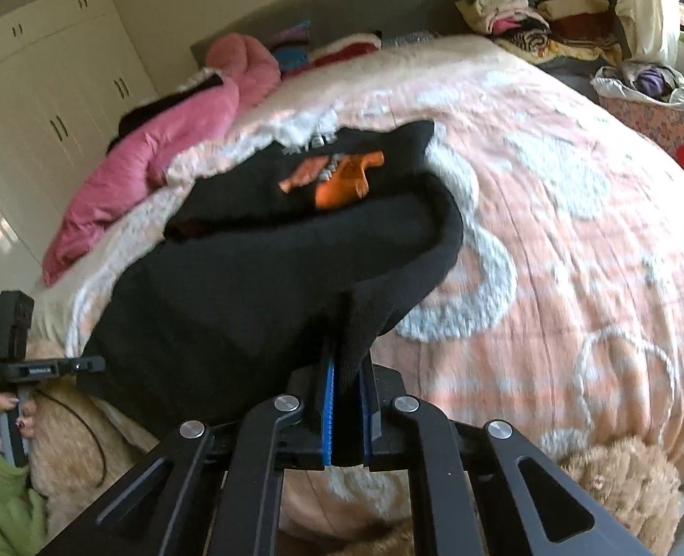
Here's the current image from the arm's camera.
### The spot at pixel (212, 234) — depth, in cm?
33.9 centimeters

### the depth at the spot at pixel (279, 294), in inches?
9.5 inches

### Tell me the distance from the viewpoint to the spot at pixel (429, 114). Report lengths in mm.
422 millimeters

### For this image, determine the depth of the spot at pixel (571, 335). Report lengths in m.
0.144 meters

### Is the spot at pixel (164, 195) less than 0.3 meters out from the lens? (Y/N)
N

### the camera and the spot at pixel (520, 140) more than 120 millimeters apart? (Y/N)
Y

